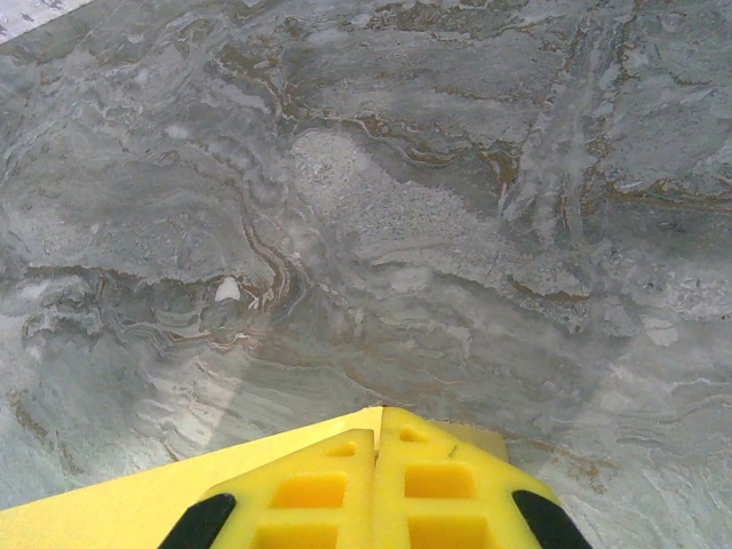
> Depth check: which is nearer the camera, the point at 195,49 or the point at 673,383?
the point at 673,383
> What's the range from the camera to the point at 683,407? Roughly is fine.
19cm
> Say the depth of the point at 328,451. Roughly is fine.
8cm
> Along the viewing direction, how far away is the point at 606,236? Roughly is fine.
22cm
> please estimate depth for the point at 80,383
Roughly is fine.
34cm
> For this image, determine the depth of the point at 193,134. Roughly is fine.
39cm
